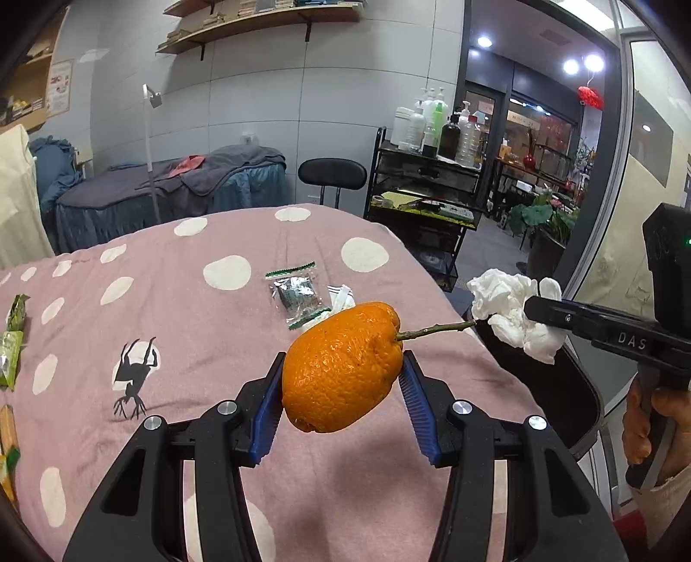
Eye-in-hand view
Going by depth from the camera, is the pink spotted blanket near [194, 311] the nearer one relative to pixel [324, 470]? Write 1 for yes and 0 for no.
0
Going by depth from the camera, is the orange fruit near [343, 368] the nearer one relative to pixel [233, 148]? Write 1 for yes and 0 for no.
1
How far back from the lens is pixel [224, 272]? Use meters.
The camera is 0.334 m from pixel [224, 272].
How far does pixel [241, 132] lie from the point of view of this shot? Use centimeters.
119.9 cm.
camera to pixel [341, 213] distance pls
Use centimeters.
It's 48.9 cm away.
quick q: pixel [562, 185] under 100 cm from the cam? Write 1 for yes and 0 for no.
0
